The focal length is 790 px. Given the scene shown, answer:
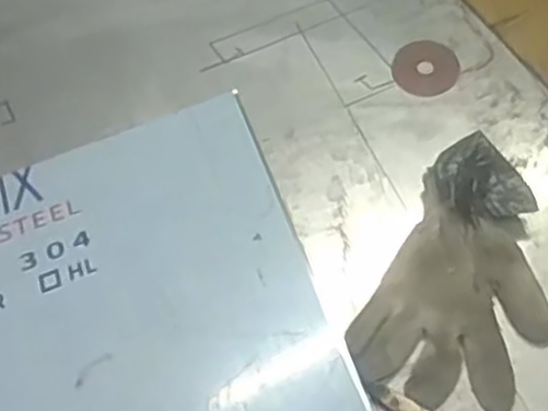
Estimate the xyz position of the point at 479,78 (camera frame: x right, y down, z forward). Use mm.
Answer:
(193, -120, 724)

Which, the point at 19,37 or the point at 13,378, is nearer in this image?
the point at 13,378

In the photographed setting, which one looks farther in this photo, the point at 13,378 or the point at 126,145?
the point at 126,145

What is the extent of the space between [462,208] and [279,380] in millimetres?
197

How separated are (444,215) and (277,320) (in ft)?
0.513

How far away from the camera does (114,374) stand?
2.000ft

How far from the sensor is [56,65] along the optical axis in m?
0.790

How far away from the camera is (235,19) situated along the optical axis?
0.795 meters

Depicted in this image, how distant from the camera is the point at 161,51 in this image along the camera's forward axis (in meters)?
0.786

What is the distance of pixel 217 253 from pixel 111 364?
11.3 centimetres

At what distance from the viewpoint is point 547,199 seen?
65.8 cm

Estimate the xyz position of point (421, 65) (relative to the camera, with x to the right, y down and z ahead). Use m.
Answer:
(0.140, -0.134, 0.737)

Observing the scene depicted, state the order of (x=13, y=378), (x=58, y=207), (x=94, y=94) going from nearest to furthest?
1. (x=13, y=378)
2. (x=58, y=207)
3. (x=94, y=94)

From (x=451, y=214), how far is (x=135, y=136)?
11.43 inches

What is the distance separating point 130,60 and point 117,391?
33.3 centimetres

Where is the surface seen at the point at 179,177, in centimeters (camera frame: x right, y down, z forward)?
(-7.9, -2.4, 68.6)

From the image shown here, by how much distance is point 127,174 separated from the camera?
698 millimetres

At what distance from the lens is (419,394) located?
0.598m

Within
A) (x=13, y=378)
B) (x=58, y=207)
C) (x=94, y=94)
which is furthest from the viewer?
(x=94, y=94)

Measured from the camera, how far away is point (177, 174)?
2.259 ft

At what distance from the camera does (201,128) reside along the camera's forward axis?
2.328 ft

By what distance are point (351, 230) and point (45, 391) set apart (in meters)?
0.265
